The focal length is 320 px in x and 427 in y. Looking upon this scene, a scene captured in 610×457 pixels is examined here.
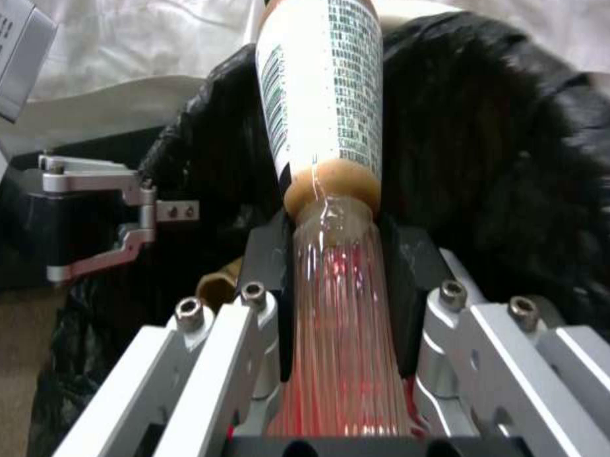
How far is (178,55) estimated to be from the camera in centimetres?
23.0

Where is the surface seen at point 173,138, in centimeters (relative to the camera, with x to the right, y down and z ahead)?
(-8.1, -4.1, 19.7)

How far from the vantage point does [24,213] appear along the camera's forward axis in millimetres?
145

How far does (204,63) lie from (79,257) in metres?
0.13

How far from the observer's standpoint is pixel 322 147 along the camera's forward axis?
11.6cm

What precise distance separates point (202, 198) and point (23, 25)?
0.375ft

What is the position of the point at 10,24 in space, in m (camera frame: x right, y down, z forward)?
(-0.151, -0.079, 0.166)

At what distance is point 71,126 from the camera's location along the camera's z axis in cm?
28.8

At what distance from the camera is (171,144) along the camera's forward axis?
0.20 m

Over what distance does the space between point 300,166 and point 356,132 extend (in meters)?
0.02

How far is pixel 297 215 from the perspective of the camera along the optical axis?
0.12 m

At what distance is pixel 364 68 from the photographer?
0.12 m

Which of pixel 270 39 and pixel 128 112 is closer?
pixel 270 39

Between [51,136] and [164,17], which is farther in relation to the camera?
[51,136]

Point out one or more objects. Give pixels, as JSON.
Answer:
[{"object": "black bag", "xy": [502, 156]}, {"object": "bottle", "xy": [331, 189]}]

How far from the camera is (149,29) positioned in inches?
8.95

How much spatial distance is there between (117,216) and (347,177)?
0.443 feet

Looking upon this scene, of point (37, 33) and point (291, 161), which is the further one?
point (37, 33)
